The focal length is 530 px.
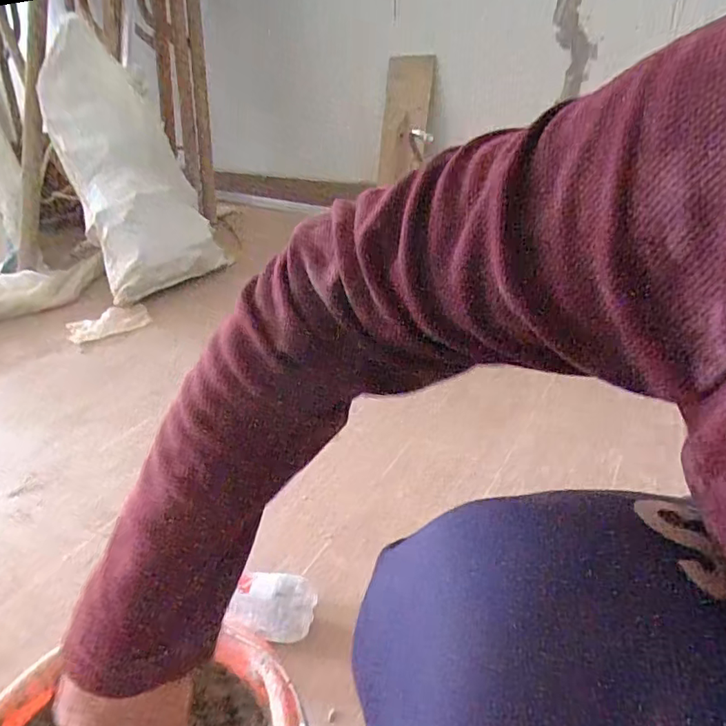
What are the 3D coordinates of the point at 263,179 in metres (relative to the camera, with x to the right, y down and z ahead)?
(-0.298, -0.552, 1.597)

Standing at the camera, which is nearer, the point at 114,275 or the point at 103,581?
the point at 103,581

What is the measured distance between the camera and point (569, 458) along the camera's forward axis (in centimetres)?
74.3

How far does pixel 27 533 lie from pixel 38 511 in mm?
39

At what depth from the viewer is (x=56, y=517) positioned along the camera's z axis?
2.392ft

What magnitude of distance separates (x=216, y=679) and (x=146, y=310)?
911 millimetres

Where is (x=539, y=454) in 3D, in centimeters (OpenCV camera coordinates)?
(25.2, 13.1, 74.9)

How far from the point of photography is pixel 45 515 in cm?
73.4

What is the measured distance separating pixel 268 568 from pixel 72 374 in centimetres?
60.2

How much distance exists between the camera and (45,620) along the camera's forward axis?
60.4 centimetres

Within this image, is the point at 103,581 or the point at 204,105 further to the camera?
the point at 204,105

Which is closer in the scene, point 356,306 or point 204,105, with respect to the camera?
point 356,306

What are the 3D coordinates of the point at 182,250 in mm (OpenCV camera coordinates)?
(-425, -264, 1249)

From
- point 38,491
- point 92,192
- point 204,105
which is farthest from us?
point 204,105

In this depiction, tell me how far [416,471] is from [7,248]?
113.3 centimetres

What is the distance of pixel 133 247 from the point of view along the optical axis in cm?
119.5

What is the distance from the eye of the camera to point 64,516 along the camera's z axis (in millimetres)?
727

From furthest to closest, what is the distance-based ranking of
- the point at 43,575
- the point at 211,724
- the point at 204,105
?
the point at 204,105 → the point at 43,575 → the point at 211,724

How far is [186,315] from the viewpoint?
124.8 centimetres

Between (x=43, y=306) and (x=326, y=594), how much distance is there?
3.181 feet

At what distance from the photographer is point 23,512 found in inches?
29.28

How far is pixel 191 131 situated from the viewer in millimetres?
1424

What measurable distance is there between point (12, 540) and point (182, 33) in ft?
3.949
